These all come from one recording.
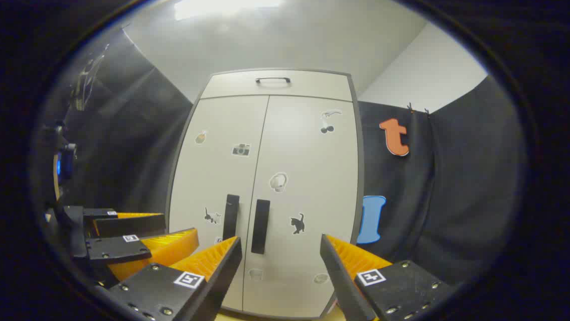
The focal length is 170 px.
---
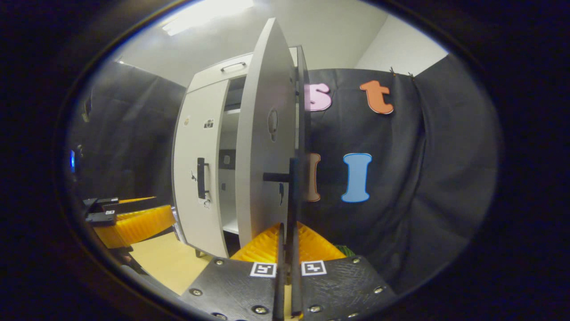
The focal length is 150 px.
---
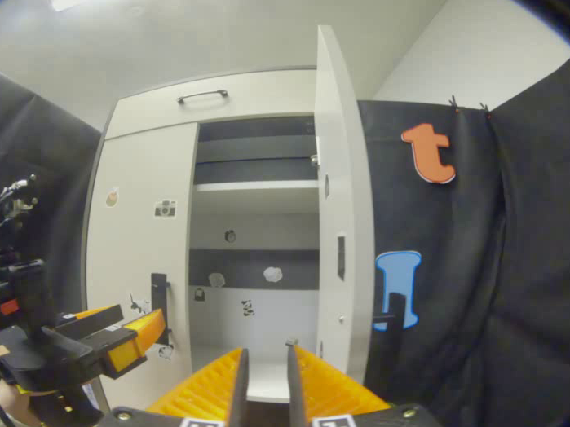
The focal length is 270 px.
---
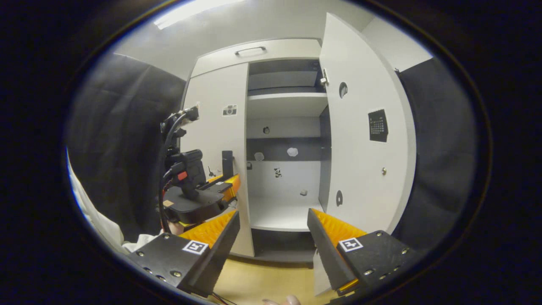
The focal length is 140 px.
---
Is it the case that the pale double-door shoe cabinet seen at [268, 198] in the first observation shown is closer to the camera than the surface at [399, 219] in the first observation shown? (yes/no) yes
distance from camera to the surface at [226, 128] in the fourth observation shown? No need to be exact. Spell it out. three hundred twenty-one millimetres
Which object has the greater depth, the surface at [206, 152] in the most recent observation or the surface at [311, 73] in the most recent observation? the surface at [311, 73] in the most recent observation
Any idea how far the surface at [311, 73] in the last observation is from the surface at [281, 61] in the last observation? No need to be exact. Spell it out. one hundred fifty millimetres
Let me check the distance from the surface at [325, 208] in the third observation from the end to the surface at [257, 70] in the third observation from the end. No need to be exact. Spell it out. seven hundred eighty millimetres
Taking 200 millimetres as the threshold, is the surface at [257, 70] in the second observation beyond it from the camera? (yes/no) no
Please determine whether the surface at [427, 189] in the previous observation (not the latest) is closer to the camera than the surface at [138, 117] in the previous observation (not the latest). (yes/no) no
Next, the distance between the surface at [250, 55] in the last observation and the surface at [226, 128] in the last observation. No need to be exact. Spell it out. two hundred ninety-three millimetres
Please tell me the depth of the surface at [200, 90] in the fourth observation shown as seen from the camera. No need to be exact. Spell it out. three hundred forty-six millimetres
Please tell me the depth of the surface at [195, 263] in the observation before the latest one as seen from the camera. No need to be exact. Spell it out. seven hundred fifteen millimetres
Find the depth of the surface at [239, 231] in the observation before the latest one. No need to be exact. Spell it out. seven hundred eighteen millimetres
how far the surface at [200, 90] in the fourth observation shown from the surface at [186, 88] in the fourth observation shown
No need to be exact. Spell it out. eighty-eight millimetres
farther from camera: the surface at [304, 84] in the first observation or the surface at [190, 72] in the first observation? the surface at [190, 72] in the first observation
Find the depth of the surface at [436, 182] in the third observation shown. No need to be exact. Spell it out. seven hundred ninety-eight millimetres
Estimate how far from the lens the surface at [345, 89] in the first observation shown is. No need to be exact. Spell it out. four hundred sixty-five millimetres
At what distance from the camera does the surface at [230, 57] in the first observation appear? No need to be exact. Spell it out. one thousand three hundred nineteen millimetres
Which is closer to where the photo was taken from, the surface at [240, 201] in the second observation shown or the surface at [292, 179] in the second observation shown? the surface at [240, 201] in the second observation shown
